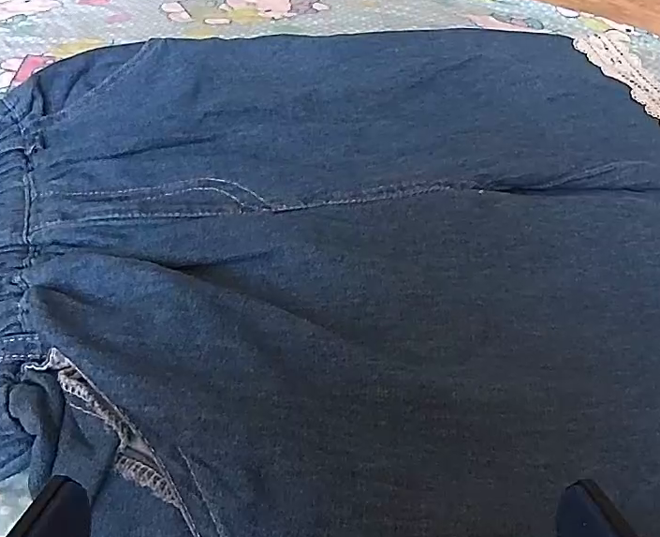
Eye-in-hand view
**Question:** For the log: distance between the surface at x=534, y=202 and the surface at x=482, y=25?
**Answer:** Approx. 27.3 cm.

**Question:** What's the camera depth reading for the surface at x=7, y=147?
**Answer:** Approx. 25.1 cm.

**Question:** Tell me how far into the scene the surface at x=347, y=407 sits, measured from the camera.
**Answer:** Approx. 16.7 cm.

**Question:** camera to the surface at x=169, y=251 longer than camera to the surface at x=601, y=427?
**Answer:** Yes.

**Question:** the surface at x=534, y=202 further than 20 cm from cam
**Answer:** Yes.

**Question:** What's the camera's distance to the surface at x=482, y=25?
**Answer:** Approx. 45.7 cm.

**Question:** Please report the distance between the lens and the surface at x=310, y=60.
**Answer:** Approx. 34.2 cm.

